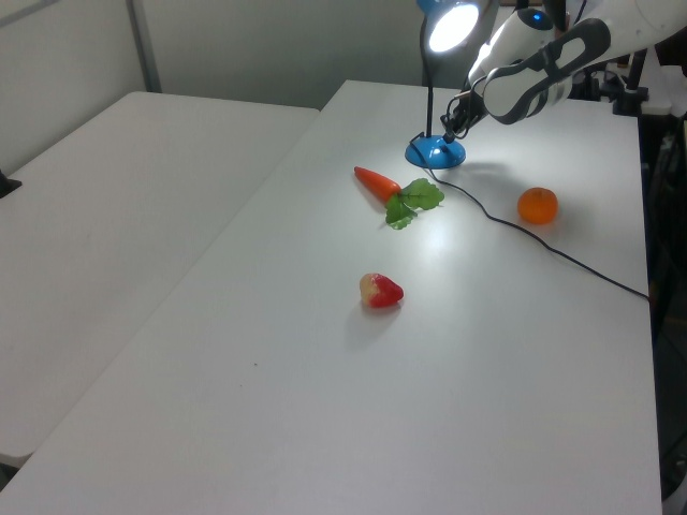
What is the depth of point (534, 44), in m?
1.163
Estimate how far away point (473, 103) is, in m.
1.314
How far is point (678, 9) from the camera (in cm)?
92.8
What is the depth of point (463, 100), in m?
1.330
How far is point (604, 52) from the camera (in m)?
1.004
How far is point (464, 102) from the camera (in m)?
1.329
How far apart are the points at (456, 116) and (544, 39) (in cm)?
25.1
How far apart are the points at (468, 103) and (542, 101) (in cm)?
20.0
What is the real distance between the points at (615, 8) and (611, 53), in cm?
6.5
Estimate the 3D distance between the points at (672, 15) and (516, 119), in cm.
28.7
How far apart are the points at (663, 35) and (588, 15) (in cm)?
11.3
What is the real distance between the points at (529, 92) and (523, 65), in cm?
4.5
